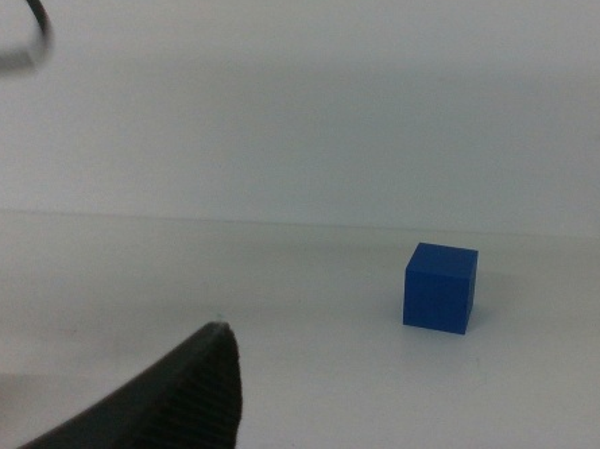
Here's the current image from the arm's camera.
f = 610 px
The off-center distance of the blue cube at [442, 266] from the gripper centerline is 32 millimetres right.
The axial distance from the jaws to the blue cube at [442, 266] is 325 millimetres.
